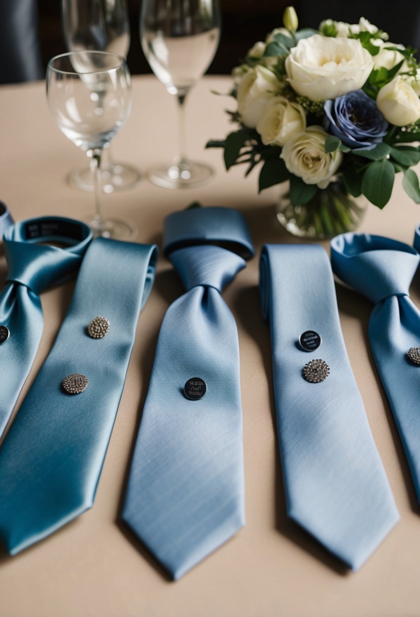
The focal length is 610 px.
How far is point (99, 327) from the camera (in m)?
0.713
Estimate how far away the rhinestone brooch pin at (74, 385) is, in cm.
63.8
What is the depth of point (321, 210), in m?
0.903
